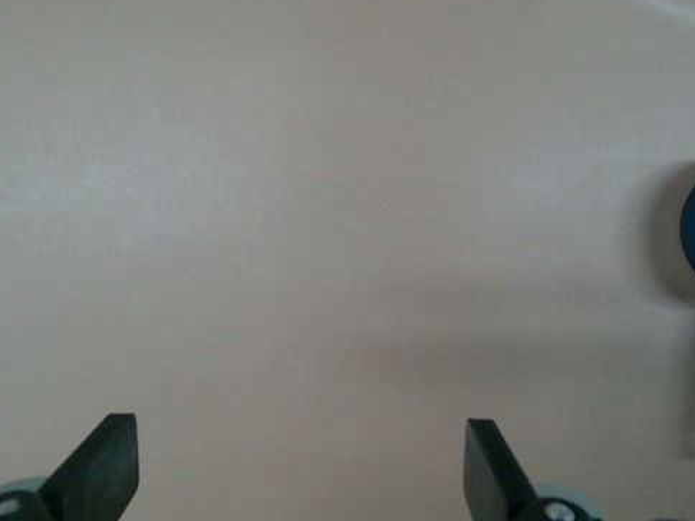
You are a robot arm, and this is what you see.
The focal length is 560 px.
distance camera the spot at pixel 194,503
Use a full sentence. Along the camera's viewing axis, the spot at pixel 194,503 is 63.8 centimetres out.
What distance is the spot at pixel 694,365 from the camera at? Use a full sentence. The picture puts the spot at pixel 694,365 at a depth of 67.1 centimetres.
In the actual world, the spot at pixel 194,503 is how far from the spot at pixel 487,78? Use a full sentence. A straight line from the spot at pixel 194,503 to the spot at pixel 487,78 would be 59.2 centimetres long.
